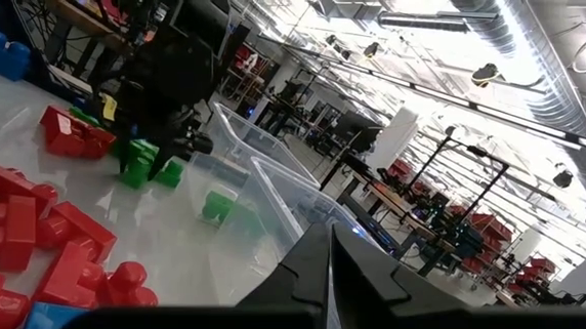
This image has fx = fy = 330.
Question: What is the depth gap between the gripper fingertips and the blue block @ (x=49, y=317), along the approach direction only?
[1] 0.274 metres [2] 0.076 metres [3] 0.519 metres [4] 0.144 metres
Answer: 2

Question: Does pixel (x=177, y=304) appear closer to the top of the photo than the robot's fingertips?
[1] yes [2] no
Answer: 2

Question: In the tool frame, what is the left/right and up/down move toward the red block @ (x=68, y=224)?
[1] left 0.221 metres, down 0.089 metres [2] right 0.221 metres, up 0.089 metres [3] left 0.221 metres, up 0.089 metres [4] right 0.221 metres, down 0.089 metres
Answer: 1

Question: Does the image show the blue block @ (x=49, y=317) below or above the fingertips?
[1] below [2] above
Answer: 1

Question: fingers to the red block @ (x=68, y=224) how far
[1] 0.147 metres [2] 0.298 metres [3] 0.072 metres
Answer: 2

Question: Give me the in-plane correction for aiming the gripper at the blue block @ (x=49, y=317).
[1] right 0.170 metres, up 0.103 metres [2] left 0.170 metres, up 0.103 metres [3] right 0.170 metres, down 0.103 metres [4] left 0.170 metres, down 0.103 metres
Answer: 4

